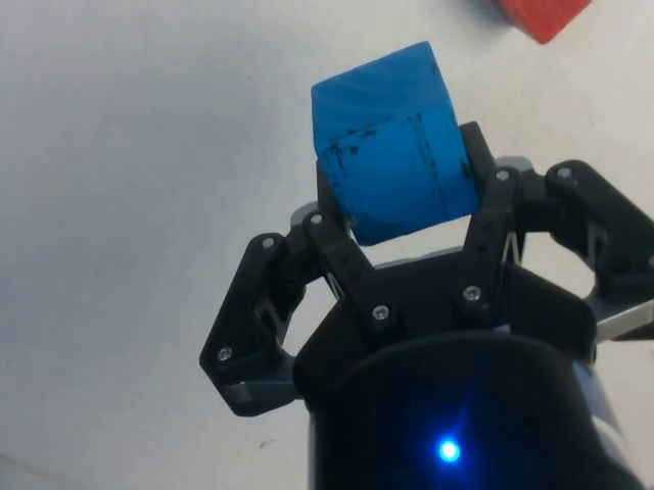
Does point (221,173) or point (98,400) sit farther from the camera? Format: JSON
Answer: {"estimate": "point (98,400)"}
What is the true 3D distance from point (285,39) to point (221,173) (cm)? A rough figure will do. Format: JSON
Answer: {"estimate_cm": 10}
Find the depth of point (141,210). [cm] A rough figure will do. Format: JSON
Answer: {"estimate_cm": 43}
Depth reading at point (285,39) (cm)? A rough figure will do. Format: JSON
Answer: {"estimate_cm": 37}
